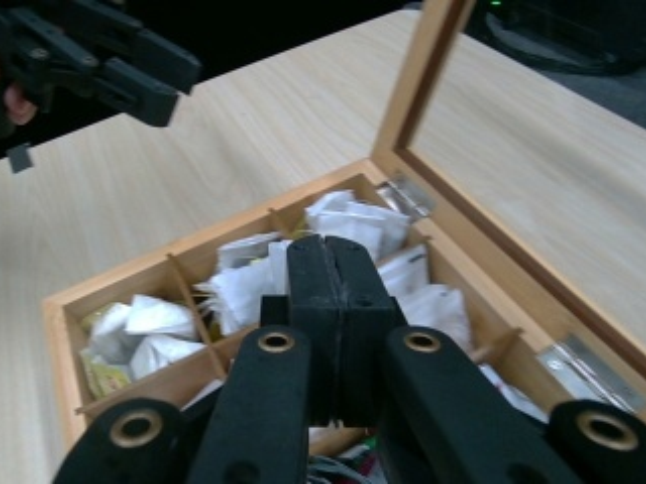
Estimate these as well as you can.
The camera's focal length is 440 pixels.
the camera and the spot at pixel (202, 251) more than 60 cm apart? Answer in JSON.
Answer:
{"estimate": false}
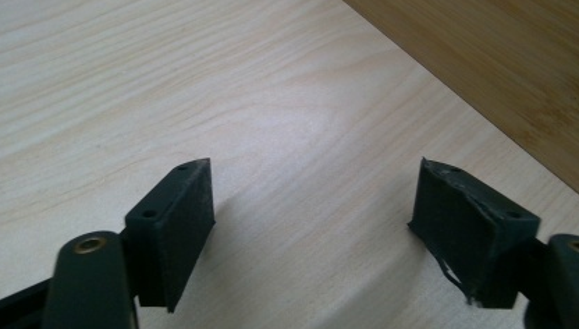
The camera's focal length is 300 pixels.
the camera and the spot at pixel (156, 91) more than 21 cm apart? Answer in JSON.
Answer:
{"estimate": false}
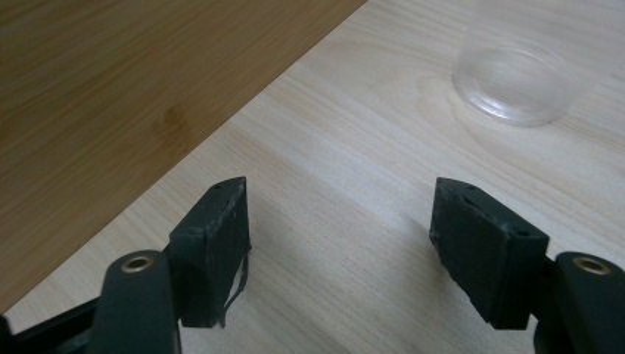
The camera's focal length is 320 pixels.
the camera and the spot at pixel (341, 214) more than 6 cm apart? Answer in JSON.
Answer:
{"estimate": true}
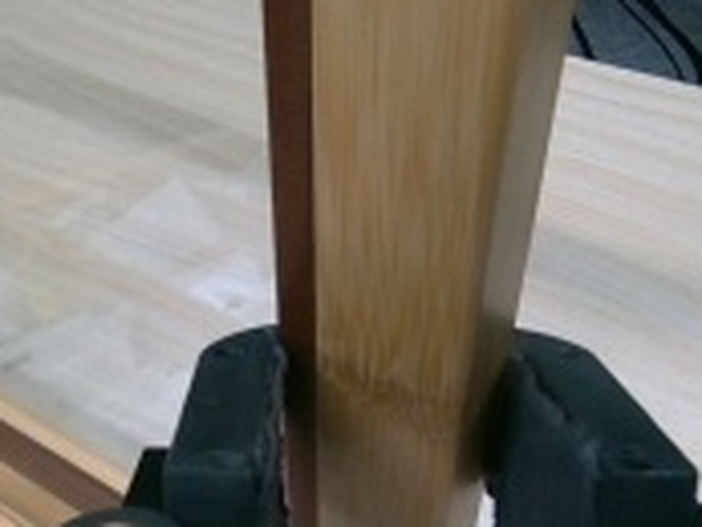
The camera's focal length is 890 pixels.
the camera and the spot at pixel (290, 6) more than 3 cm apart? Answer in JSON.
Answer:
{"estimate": true}
